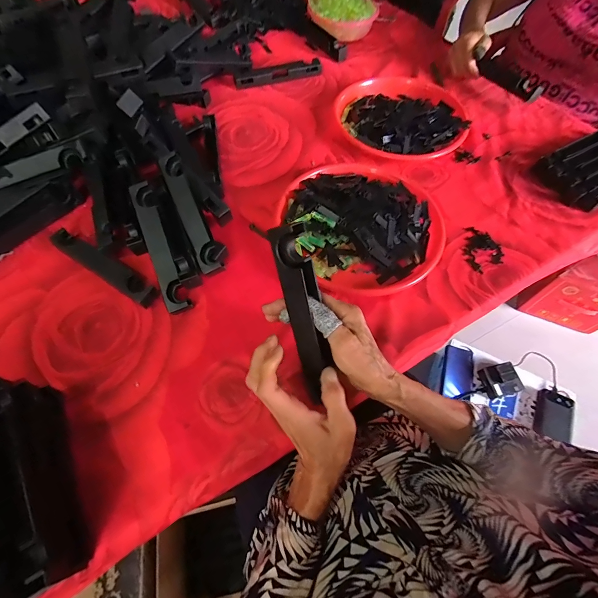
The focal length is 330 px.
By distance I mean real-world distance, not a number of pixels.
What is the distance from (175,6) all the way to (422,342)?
1.129 metres

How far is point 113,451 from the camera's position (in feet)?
1.275

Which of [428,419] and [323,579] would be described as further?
[428,419]

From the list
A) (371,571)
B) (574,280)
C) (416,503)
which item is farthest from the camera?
(574,280)

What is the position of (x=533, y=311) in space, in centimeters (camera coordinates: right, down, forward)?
(75.1, 4.1, 107.1)

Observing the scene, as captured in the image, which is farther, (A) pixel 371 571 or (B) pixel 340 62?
(B) pixel 340 62

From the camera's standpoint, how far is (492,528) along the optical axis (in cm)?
25.9

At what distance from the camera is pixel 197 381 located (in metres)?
0.426

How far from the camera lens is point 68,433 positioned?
1.280 ft

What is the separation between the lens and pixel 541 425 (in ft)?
2.617

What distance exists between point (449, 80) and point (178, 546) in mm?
1160

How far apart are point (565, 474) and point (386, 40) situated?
988 millimetres

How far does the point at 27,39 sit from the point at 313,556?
2.806 feet

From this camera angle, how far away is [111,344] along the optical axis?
456 millimetres

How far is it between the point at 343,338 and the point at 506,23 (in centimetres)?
100.8

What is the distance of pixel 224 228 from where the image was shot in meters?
0.538

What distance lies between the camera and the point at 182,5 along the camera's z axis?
0.936 metres

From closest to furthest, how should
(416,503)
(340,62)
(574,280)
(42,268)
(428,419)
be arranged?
(416,503) < (428,419) < (42,268) < (340,62) < (574,280)

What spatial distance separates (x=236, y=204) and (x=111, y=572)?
0.674 m

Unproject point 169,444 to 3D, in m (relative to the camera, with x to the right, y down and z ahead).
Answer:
(-0.152, 0.171, 0.392)

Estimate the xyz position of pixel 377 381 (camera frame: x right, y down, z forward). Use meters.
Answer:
(0.079, 0.083, 0.335)

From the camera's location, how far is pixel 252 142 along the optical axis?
2.139 ft

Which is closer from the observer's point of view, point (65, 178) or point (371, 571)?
point (371, 571)
